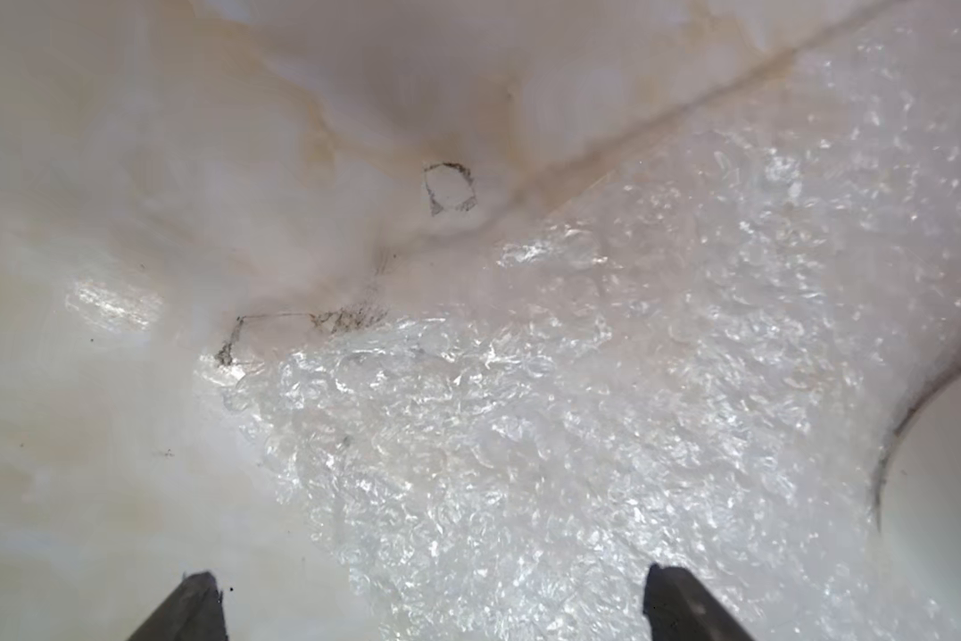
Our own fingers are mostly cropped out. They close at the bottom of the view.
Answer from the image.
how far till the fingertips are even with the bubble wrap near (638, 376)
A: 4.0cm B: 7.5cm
B
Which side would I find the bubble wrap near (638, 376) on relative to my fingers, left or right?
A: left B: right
B
